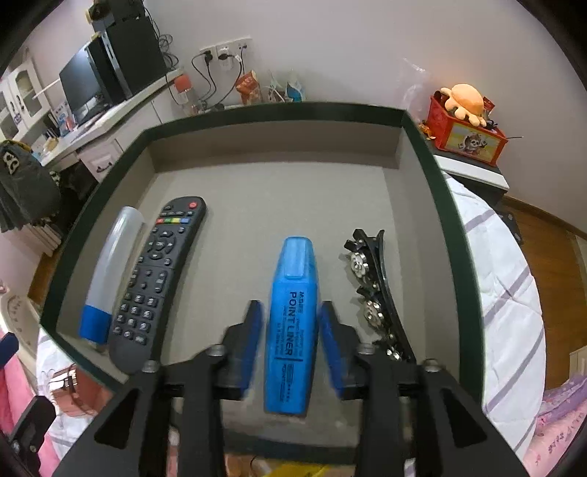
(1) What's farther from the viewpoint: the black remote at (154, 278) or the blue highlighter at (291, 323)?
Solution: The more distant is the black remote.
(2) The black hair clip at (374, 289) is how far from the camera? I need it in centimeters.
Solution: The black hair clip at (374, 289) sits about 12.2 cm away.
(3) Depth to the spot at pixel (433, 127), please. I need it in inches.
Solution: 27.1 in, roughly.
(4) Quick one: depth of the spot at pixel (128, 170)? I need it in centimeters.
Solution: It's about 18.4 cm away.
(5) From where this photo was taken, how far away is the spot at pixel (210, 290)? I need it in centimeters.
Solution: The camera is 14.6 cm from the spot at pixel (210, 290).
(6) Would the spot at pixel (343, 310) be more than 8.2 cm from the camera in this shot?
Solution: yep
